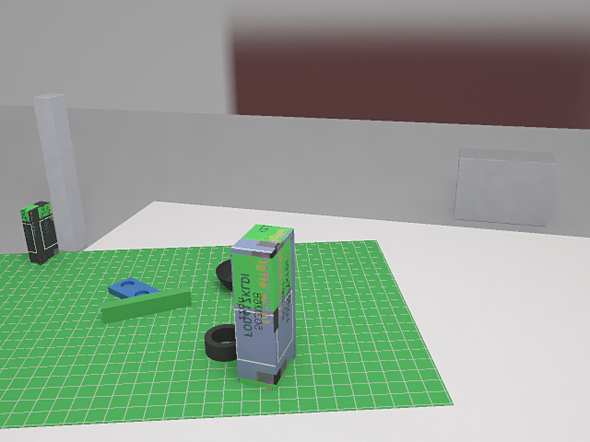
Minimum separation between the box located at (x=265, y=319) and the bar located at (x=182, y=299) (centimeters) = 14
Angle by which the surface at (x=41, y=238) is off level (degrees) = 90
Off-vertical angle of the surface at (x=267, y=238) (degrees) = 90
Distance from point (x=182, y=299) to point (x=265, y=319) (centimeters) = 22
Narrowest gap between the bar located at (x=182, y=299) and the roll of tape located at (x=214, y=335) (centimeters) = 9
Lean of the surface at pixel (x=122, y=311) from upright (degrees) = 0
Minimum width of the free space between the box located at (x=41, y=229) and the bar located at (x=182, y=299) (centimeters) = 21
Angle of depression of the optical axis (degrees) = 22
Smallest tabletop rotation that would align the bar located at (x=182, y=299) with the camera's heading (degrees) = 68
